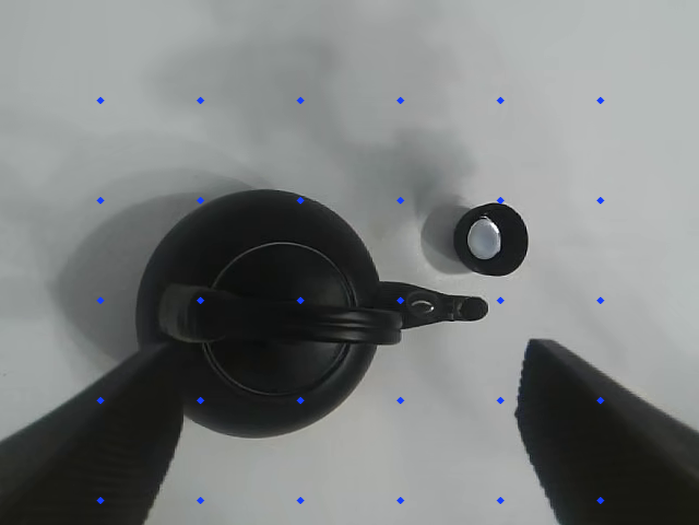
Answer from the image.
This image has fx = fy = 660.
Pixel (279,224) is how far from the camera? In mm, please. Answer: 244
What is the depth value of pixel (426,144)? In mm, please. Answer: 337
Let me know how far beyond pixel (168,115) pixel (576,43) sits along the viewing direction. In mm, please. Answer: 53
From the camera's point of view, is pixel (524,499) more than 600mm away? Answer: No.
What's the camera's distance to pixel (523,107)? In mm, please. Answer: 351
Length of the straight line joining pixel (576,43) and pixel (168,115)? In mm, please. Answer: 217
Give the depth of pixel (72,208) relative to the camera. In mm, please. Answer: 292
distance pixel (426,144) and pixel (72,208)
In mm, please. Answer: 170
